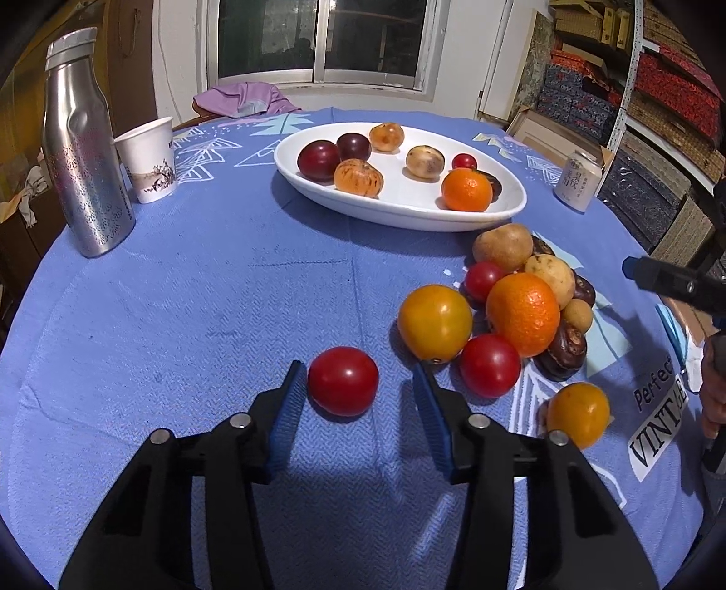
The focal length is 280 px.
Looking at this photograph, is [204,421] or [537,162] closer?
[204,421]

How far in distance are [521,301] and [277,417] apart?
122mm

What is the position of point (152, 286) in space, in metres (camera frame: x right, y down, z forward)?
(-0.144, -0.009, 0.156)

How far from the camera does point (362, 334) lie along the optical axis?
15.0cm

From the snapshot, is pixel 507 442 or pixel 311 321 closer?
pixel 507 442

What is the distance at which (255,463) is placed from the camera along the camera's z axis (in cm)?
6.0

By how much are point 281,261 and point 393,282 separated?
0.08m

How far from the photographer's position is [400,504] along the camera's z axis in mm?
93

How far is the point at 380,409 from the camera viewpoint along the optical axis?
0.12 m

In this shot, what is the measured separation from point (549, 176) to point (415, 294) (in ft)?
1.63

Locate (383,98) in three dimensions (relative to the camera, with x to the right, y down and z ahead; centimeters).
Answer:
(12.2, -99.5, 112.5)

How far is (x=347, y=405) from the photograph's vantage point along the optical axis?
107 mm

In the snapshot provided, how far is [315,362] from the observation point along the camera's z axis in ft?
0.37

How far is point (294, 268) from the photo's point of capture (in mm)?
179

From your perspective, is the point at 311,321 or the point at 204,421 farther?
the point at 311,321

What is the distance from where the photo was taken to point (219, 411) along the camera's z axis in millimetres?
112

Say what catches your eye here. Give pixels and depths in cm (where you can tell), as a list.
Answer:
- red tomato (343,380): 10.5 cm
- drink can (581,182): 29.2 cm
- white oval plate (408,213): 17.0 cm
- steel bottle (85,154)
- paper cup (147,159): 19.5 cm
- purple cloth (244,100): 78.0 cm

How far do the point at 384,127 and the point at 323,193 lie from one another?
0.20 metres
